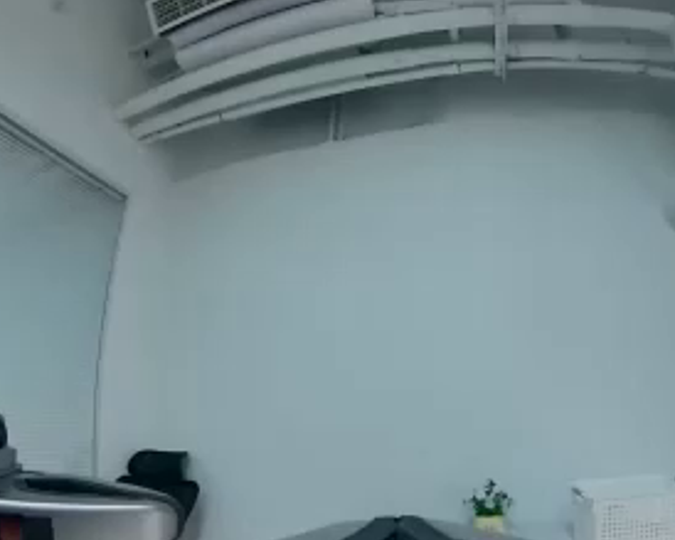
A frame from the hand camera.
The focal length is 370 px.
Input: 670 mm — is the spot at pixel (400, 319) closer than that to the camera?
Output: No.
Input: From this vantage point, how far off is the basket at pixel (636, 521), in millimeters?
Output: 653 mm.
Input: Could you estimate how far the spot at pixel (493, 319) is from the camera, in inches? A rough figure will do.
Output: 57 in.
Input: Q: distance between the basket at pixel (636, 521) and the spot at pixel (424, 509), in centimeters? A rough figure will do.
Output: 81 cm.
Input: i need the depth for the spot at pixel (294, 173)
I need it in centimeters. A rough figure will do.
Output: 208 cm.
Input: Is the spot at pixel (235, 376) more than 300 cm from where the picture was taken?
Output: No.
